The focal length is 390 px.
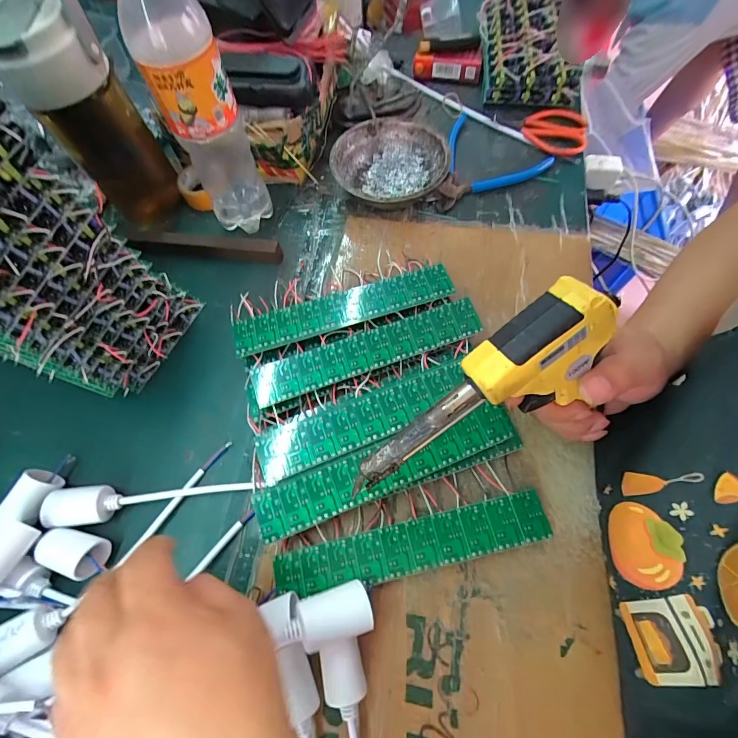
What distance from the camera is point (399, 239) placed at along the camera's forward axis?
42.1 cm

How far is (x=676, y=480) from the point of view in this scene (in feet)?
0.778

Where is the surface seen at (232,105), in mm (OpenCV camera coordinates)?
(-114, -221, 325)

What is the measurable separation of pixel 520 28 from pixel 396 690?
73.3 cm

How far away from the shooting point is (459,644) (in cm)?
27.2

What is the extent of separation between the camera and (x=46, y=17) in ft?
0.954

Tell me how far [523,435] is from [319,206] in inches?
13.18

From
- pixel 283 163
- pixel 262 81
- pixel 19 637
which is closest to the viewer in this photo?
pixel 19 637

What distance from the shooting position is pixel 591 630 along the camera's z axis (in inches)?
10.65

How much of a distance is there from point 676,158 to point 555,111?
4.901 feet

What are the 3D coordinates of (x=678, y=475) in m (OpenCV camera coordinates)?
(0.189, 0.065, 0.237)

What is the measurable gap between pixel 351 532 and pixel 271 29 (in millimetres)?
513

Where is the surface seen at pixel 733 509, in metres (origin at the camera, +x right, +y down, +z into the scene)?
(0.206, 0.079, 0.219)

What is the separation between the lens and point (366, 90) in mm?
513

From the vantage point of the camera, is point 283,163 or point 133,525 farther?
point 283,163

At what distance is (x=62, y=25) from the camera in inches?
11.63

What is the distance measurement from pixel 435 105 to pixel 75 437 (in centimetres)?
57.2

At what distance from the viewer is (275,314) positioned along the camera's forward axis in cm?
35.6

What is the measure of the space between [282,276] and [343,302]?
0.337 feet

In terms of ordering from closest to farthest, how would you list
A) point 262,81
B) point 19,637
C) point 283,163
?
point 19,637 → point 262,81 → point 283,163

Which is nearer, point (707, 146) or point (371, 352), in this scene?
point (371, 352)

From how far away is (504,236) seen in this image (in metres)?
0.416

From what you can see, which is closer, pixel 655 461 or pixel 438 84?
pixel 655 461
